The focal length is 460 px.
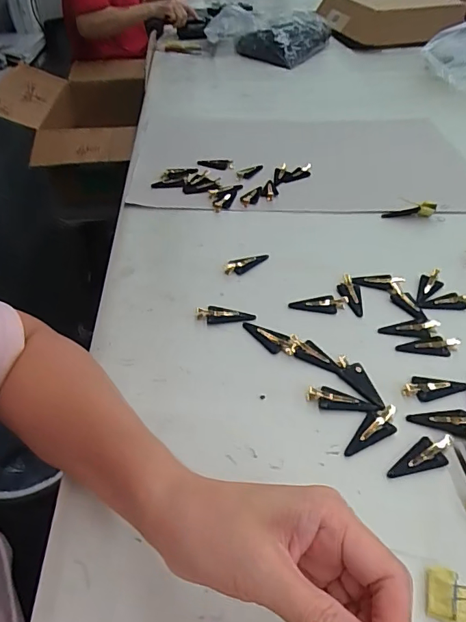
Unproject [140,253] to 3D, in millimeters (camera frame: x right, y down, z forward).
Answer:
(-114, -71, 573)

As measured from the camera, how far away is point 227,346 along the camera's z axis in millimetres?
460

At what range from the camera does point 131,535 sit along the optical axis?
0.318 m

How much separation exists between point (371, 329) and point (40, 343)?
1.051 feet

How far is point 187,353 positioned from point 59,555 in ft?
0.658

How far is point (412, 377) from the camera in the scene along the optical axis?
1.413 feet

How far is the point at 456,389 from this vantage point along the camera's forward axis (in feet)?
1.397

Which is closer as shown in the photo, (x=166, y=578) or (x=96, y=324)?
(x=166, y=578)

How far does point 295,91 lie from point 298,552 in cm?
101.8

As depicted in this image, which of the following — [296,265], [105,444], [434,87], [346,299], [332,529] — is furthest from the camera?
[434,87]

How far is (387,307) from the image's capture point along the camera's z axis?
51.2 centimetres

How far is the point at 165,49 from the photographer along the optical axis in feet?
4.421

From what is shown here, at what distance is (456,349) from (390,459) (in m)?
0.155

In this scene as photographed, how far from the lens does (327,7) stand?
1.454 m

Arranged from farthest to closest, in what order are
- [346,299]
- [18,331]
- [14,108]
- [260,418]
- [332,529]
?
[14,108]
[346,299]
[260,418]
[18,331]
[332,529]

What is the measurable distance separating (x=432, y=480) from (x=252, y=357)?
0.602ft

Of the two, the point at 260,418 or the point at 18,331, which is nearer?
the point at 18,331

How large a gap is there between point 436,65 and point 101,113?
798 mm

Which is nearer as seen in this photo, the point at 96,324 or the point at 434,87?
the point at 96,324

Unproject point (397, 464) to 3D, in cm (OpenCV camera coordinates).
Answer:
(12.9, 12.0, 36.6)

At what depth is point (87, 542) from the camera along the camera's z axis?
12.32 inches

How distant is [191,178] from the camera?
73.3cm

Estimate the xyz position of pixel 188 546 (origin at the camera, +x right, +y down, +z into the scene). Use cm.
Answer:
(-2.1, 11.0, 21.5)
